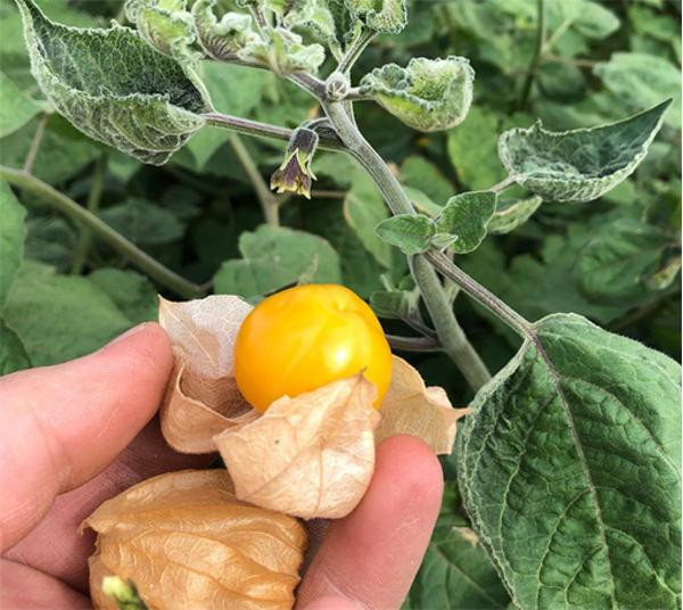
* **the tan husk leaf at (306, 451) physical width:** 2.1 cm
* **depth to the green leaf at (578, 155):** 21.1 cm
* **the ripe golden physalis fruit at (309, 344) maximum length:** 2.0 cm
